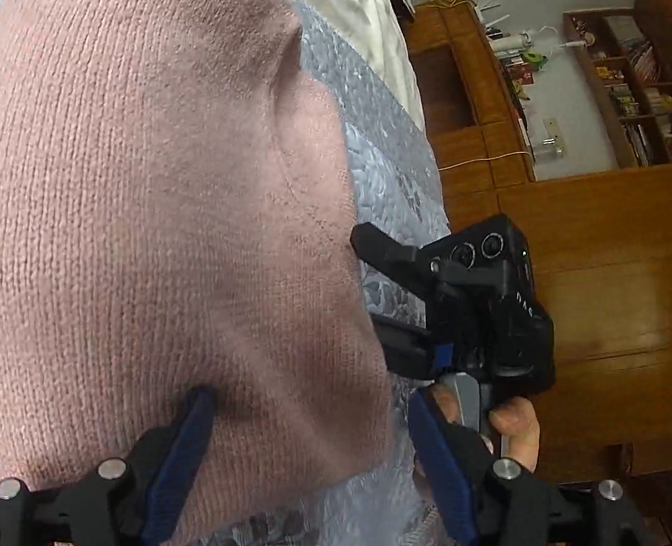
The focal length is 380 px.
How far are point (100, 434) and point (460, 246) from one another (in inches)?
10.30

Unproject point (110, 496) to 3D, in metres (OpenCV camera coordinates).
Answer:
(-0.045, 0.045, 0.057)

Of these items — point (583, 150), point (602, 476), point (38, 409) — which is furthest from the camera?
point (583, 150)

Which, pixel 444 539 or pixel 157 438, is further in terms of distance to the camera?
pixel 444 539

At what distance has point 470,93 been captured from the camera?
5.296ft

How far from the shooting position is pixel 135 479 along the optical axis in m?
0.066

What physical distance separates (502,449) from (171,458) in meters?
0.209

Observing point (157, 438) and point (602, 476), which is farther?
point (602, 476)

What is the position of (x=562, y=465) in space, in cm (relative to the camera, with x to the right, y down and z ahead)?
(97.2, 77.7, 124.3)

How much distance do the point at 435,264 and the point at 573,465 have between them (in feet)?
5.288

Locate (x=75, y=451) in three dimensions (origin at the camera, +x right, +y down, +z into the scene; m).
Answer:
(-0.075, 0.050, 0.082)

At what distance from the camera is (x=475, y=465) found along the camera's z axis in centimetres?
7.7

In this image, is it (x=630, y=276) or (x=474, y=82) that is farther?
(x=474, y=82)

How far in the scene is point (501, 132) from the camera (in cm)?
152.7

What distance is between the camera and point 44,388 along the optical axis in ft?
0.257

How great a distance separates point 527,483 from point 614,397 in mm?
1606

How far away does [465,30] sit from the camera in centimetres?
162.9

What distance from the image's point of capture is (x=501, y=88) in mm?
1538

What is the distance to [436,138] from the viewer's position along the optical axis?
5.493 ft

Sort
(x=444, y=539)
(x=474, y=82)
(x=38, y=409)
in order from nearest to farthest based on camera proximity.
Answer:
(x=38, y=409), (x=444, y=539), (x=474, y=82)

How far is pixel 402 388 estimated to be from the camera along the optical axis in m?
0.374

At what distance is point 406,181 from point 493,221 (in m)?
0.266

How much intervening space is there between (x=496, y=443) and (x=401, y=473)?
7.30 inches
